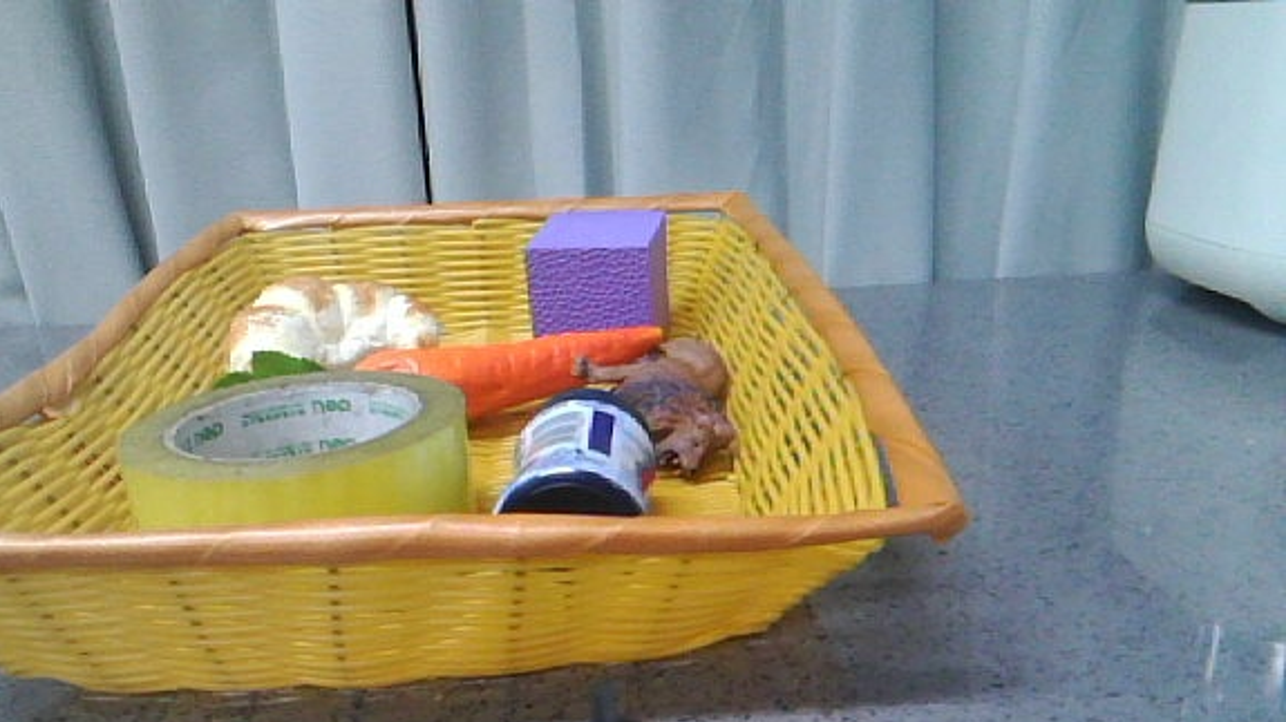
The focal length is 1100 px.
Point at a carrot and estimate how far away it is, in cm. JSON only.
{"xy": [506, 365], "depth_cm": 47.0}
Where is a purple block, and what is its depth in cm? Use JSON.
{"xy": [598, 273], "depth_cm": 51.0}
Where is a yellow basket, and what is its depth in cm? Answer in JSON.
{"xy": [392, 597], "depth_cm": 27.1}
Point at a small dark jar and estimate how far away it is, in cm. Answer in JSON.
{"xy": [580, 457], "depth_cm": 32.3}
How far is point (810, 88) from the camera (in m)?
0.69
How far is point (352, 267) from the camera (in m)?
0.59
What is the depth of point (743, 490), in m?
0.40
